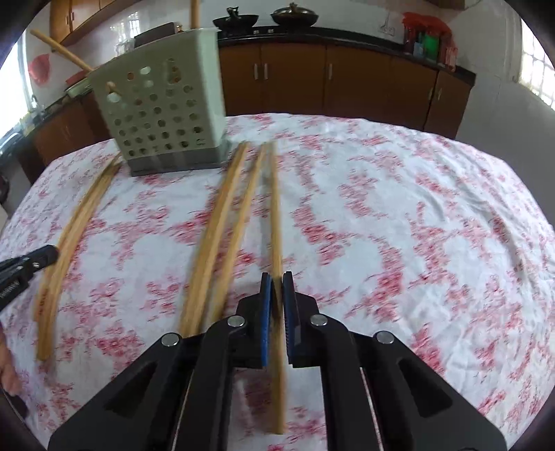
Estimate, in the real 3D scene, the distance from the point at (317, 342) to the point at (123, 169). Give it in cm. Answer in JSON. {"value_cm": 29.3}
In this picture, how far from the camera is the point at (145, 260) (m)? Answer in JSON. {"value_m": 0.140}
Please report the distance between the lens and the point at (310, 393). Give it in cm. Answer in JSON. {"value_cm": 8.7}
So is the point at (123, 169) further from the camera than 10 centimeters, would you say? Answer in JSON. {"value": true}
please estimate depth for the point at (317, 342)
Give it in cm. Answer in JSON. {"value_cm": 7.1}
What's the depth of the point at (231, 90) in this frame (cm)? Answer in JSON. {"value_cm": 110.5}
